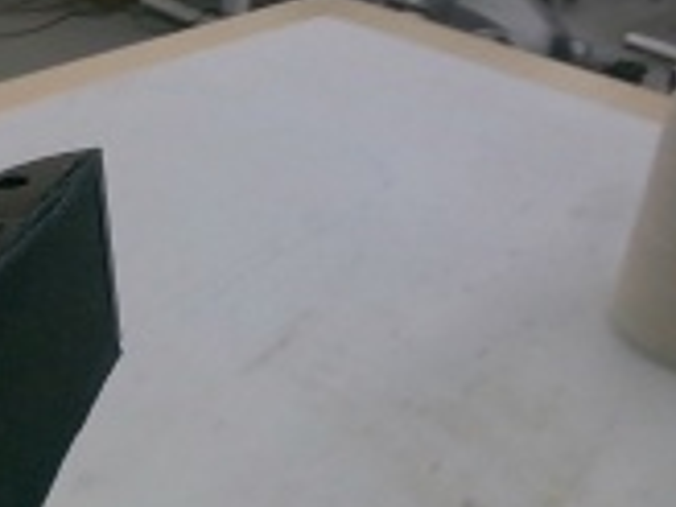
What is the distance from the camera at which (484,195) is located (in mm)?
472

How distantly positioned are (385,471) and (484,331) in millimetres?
93

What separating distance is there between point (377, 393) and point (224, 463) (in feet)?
0.213

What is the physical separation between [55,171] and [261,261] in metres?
0.301

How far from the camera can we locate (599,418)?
1.083 feet

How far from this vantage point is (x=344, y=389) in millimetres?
329

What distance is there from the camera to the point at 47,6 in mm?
2472

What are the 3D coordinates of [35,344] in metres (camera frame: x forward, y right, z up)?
(0.084, -0.028, -0.008)

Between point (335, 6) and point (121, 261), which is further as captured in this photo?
point (335, 6)

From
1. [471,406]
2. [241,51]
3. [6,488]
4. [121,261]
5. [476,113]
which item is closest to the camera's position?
[6,488]

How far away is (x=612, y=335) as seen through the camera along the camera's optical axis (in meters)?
0.375

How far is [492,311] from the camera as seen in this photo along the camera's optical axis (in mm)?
382

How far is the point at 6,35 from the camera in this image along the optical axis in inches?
88.51

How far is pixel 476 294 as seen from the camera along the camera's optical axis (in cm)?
39.1

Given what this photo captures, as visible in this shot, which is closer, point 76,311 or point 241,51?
point 76,311

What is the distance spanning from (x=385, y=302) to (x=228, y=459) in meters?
0.109

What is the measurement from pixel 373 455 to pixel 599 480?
77mm

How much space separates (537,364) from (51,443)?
28.8 centimetres

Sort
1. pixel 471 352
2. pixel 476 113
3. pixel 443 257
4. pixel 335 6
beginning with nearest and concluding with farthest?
pixel 471 352
pixel 443 257
pixel 476 113
pixel 335 6

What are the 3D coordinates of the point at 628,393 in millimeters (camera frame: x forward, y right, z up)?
(343, 112, -53)

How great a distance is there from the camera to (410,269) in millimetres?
403

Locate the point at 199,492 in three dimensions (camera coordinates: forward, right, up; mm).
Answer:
(281, -42, -73)

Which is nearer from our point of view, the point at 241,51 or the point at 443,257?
the point at 443,257
